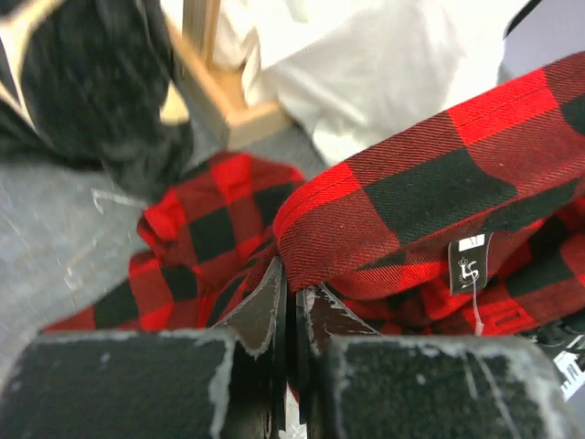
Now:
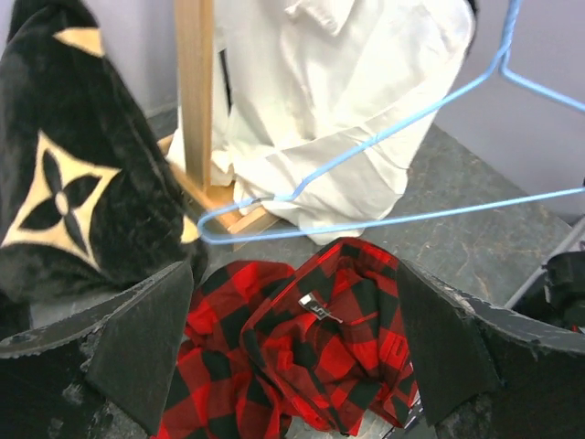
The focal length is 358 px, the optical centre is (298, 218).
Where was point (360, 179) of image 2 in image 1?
[421, 83]
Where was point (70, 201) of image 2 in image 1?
out of view
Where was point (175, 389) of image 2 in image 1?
[122, 304]
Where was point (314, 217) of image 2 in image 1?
[336, 129]
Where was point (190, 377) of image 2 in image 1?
[144, 293]
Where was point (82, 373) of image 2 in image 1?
on the gripper
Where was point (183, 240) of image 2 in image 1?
[162, 118]
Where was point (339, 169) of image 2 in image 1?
[395, 62]
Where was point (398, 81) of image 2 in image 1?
out of view
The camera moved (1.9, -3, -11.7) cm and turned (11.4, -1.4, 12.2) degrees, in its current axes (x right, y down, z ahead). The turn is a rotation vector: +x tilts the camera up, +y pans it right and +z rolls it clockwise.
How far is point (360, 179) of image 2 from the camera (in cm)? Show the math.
Match in image 1: (421, 83)
Lens distortion: small
Corrected for the turn = (421, 83) rotated by (-11.4, 1.4, -12.2) degrees = (401, 136)
Shift in y = 136 − 179 = -43 px
Pixels from centre = 136 − 218 = -82 px
Depth = (focal length × move down − pixels from centre × move ahead) ÷ shift = (358 × (-3) − (-82) × (-11.7)) ÷ (-43) = (-1074 − 959.4) ÷ (-43) = -2033.4 ÷ (-43) = 47.3 cm
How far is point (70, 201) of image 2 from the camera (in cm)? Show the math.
Match in image 1: out of view, so can't triangulate
Estimated depth ≈ 42.0 cm
